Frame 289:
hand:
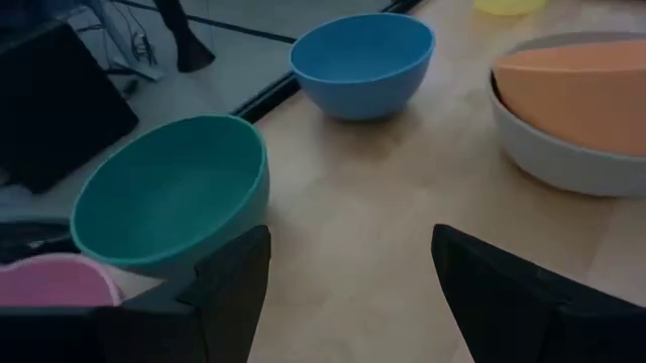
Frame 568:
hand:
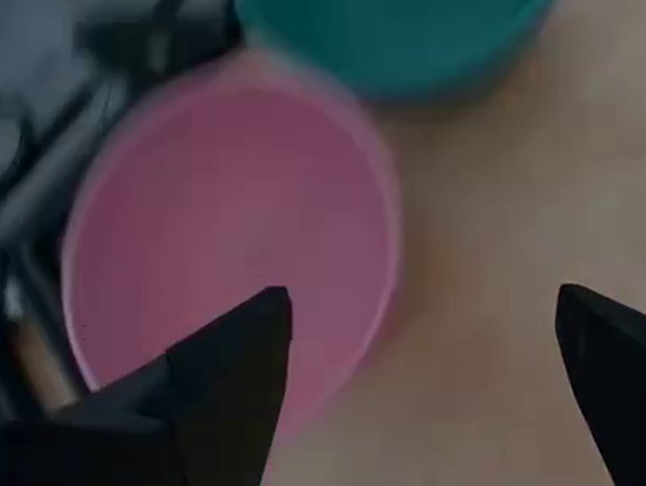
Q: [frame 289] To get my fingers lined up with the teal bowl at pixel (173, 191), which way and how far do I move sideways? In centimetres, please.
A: It's 16 centimeters left.
